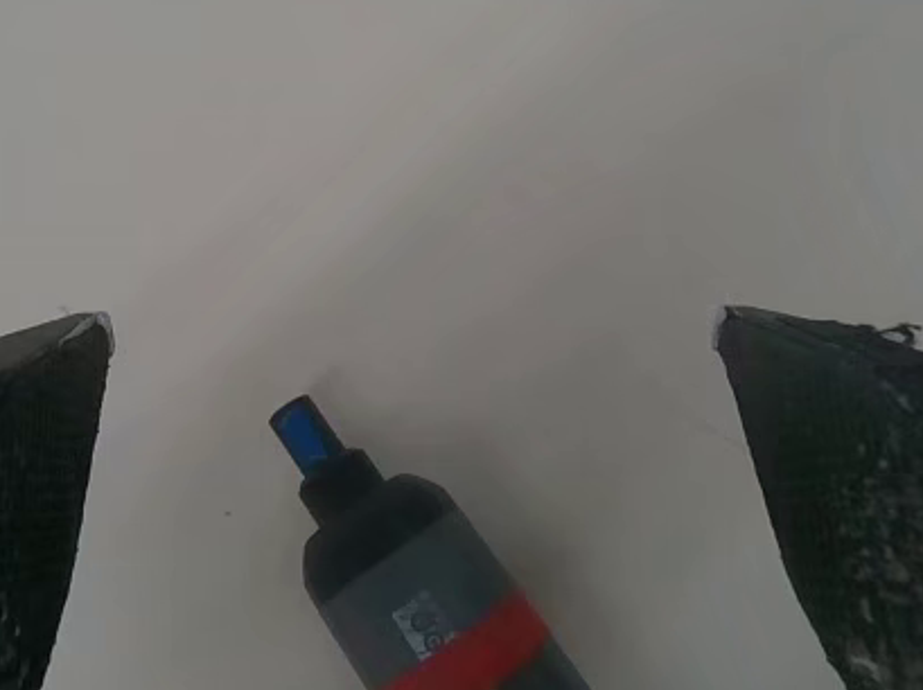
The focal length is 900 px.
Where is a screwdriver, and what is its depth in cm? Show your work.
Position in the image: (445, 641)
Opposite edges: (358, 677), (508, 573)
Apparent size = sqrt((508 - 358)^2 + (677 - 573)^2) = 183 px
Actual size ≈ 3.1 cm
Distance from the camera = focal length * actual size / apparent size = 900 * 3.1 / 183 = 15.2 cm
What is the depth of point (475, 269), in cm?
19.0
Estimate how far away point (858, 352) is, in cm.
7.7
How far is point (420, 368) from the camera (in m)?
0.18
